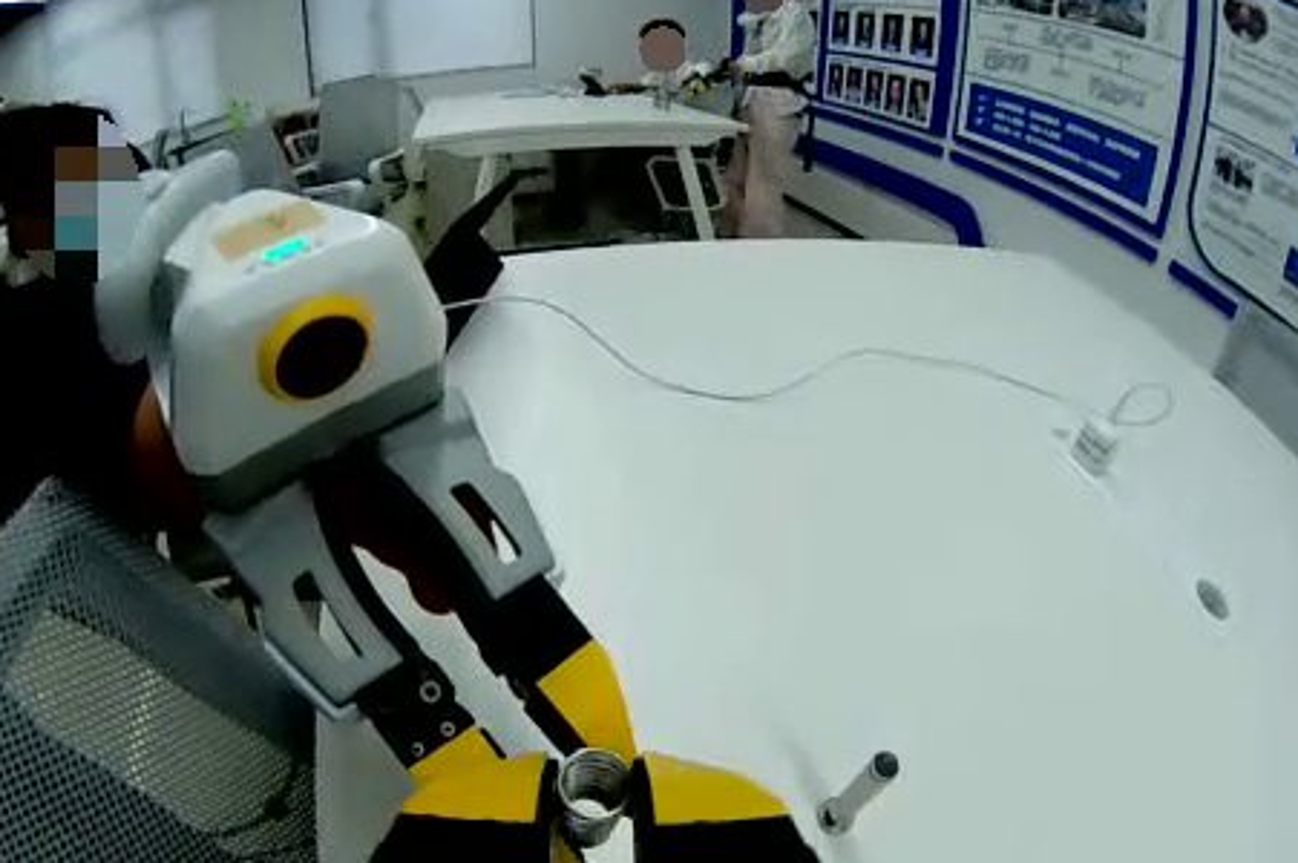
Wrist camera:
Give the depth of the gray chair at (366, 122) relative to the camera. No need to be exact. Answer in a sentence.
Judging by eye, the gray chair at (366, 122) is 240cm from the camera.
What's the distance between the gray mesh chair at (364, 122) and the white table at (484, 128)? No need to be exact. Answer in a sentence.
Measured point to point, the gray mesh chair at (364, 122) and the white table at (484, 128) are 108cm apart.
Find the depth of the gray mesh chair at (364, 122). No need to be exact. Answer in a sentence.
The camera is separated from the gray mesh chair at (364, 122) by 241cm.
